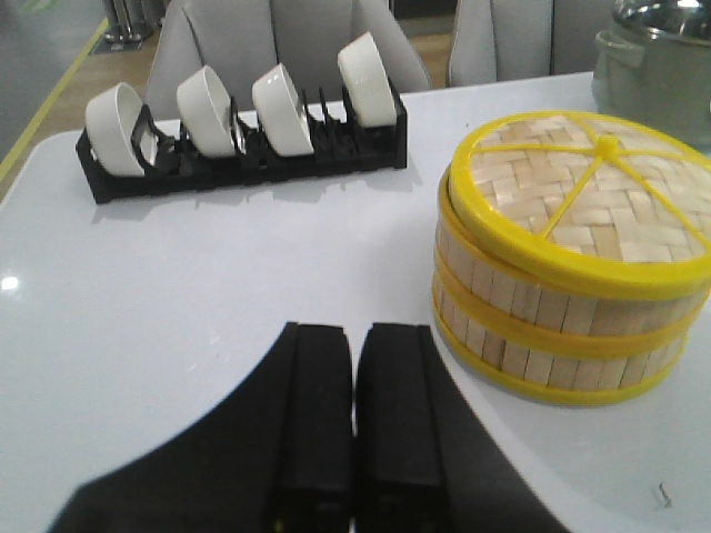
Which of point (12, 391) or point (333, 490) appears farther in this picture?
point (12, 391)

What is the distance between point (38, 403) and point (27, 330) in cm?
9.9

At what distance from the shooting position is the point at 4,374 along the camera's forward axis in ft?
1.594

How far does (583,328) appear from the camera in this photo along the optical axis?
1.257 ft

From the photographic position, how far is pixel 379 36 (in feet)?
3.140

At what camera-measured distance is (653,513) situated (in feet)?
1.197

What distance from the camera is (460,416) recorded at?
86mm

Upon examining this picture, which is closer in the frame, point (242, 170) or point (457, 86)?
point (242, 170)

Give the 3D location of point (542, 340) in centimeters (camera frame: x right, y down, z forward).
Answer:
(13.6, 7.2, 40.0)

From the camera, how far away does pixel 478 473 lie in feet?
0.241

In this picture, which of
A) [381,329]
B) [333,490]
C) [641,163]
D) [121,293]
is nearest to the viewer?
[333,490]

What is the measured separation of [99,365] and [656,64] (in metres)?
0.714

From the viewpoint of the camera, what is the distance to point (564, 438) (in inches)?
16.24

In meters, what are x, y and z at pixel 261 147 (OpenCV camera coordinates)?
(-0.130, -0.129, 0.745)

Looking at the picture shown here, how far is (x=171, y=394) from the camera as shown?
460 mm

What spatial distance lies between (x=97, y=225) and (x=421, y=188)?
399 mm

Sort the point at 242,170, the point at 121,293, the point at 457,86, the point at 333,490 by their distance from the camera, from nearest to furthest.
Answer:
1. the point at 333,490
2. the point at 121,293
3. the point at 242,170
4. the point at 457,86

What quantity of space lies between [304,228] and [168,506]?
57.9 centimetres

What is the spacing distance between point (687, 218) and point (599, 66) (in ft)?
1.517

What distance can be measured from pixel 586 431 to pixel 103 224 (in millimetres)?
562

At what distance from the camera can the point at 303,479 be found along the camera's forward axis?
73 mm

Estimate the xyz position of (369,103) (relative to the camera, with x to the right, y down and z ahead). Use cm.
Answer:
(1.6, -17.3, 68.3)

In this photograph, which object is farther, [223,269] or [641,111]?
[641,111]
